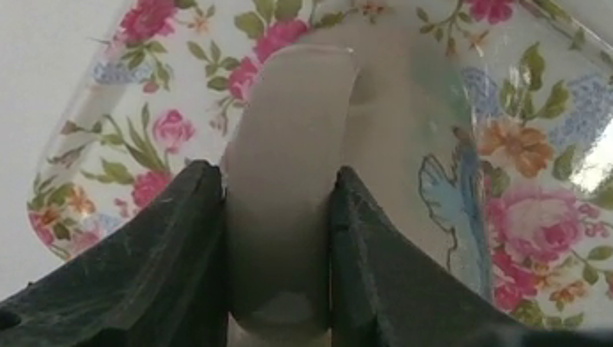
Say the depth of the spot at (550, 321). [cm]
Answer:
29.8 cm
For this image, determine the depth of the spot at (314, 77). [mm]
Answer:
138 mm
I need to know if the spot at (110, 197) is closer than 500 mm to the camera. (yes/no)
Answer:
Yes
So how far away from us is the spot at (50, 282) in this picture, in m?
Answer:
0.091 m
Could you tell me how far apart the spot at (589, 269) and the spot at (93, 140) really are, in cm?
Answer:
19.9 cm
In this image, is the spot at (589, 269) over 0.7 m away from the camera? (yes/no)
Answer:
No
